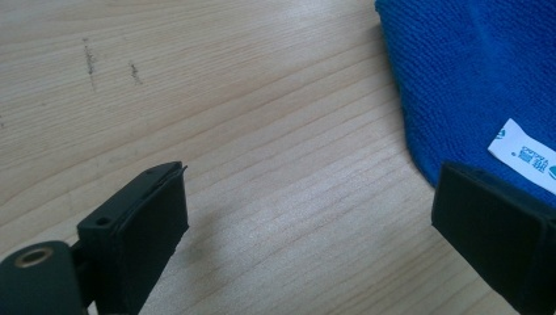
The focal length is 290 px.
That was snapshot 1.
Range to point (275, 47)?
158 millimetres
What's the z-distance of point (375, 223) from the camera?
113 millimetres
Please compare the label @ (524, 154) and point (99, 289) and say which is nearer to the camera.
Point (99, 289)
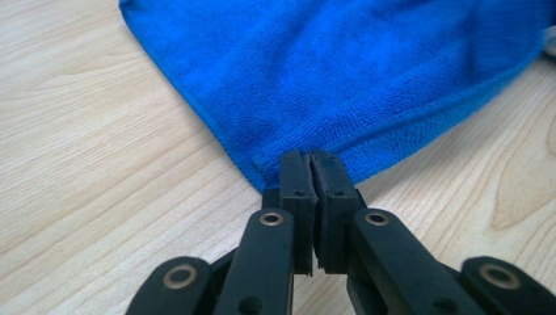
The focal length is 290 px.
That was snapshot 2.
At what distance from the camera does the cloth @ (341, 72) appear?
170 millimetres
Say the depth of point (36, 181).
146 millimetres
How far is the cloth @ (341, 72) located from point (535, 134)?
107 millimetres
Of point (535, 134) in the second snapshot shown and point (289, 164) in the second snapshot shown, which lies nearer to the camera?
Point (289, 164) in the second snapshot shown
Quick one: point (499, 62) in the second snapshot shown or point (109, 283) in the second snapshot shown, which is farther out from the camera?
Point (499, 62) in the second snapshot shown
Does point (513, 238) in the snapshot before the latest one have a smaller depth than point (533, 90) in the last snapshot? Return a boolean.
True
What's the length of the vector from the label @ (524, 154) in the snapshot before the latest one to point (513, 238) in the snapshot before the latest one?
88 millimetres
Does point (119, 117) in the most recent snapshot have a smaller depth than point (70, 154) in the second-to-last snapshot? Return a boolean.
False
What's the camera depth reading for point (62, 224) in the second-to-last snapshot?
111 millimetres
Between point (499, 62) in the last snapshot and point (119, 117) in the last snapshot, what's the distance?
222 millimetres
